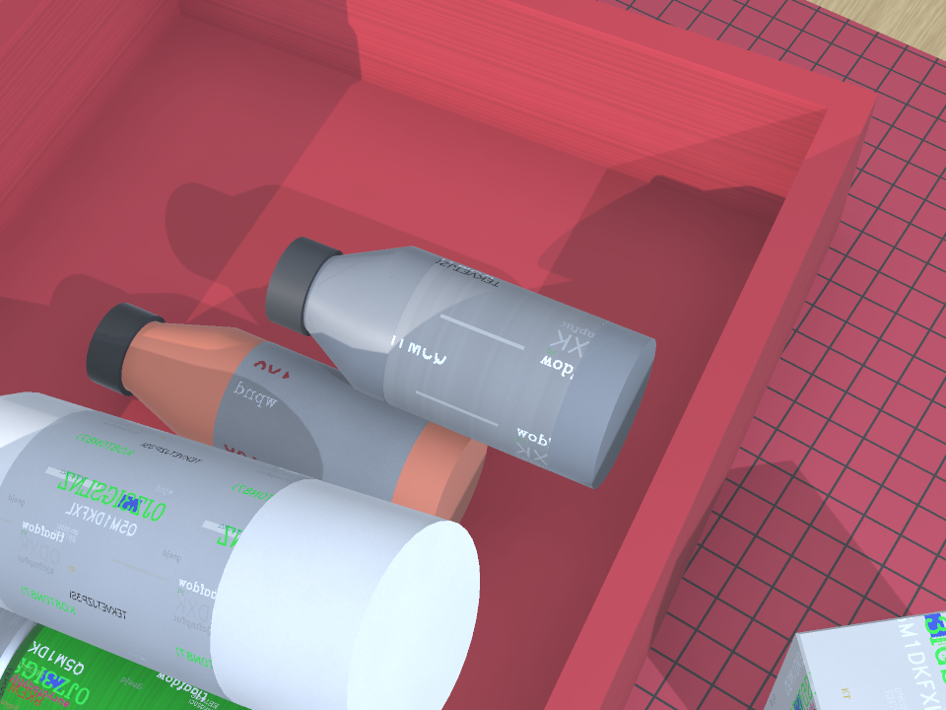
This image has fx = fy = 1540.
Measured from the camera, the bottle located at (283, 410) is fifty centimetres away.
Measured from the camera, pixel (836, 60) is sixty-three centimetres away.
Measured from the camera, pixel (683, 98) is fifty-five centimetres away.
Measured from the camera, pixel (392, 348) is forty-seven centimetres away.
